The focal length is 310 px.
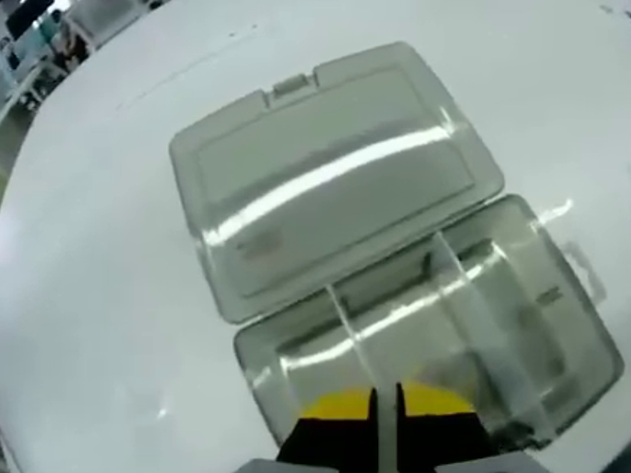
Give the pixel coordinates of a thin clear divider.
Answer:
(350, 335)

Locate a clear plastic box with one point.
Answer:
[540,306]

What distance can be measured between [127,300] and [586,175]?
0.396 metres

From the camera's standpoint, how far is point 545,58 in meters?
0.244

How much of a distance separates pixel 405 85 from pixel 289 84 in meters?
0.071

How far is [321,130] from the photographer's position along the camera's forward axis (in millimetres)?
170

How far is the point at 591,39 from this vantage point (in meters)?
0.259

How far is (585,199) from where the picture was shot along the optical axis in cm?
16.8

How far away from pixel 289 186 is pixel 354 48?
0.226 meters

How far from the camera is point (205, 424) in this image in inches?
6.54

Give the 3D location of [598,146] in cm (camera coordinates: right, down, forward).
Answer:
(25.3, -9.1, 18.3)

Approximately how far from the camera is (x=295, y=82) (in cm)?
17.1

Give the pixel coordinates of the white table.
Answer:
(93, 292)

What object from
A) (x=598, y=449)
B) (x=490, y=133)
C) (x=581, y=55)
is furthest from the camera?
(x=581, y=55)

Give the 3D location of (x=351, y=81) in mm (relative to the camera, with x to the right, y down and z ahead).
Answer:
(18, -96, 172)

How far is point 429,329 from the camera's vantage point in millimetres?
160

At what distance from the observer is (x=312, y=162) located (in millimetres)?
168

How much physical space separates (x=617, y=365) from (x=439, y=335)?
104 millimetres

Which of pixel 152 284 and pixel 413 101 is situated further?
pixel 152 284

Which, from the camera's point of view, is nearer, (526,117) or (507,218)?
(507,218)
